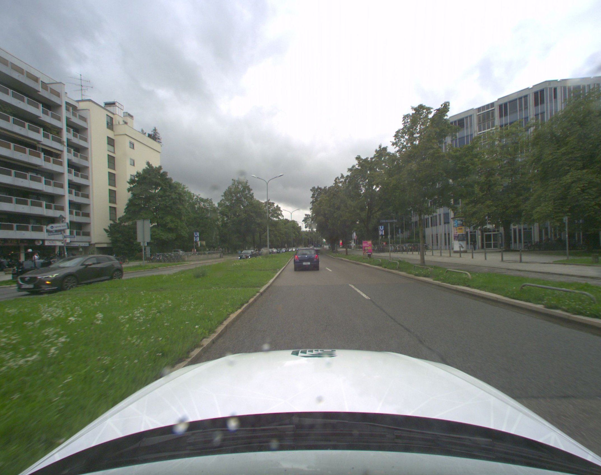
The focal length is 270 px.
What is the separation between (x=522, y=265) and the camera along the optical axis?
1341cm

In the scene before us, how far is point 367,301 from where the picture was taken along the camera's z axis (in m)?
7.42

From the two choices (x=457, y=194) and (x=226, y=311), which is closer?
(x=226, y=311)

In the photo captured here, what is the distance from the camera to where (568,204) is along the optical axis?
19968 mm

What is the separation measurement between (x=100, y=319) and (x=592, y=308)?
906cm

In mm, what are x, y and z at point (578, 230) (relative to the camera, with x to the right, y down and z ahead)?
(21268, -530, 20071)

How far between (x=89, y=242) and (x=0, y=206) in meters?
13.9

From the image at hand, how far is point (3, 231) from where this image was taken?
2881 centimetres

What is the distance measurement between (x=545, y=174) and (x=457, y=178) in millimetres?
14964

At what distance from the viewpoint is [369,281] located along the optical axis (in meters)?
11.5

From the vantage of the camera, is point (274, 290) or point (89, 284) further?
point (89, 284)

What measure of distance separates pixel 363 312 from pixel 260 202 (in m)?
67.8

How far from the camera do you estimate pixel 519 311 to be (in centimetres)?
603

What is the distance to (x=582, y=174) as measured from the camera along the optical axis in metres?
18.6

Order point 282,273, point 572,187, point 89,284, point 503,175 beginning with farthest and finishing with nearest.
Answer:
point 503,175 → point 572,187 → point 282,273 → point 89,284

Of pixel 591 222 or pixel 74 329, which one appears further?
pixel 591 222

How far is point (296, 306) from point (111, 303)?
4.61 meters

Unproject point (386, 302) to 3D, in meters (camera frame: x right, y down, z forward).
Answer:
(2.36, 1.74, 7.30)

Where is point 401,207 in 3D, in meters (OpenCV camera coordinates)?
(6.17, -1.77, 16.37)

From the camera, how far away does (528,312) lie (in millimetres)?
5927

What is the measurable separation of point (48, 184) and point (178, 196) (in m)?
15.1

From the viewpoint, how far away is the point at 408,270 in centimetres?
1353

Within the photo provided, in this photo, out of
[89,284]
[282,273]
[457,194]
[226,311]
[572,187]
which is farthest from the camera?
[572,187]
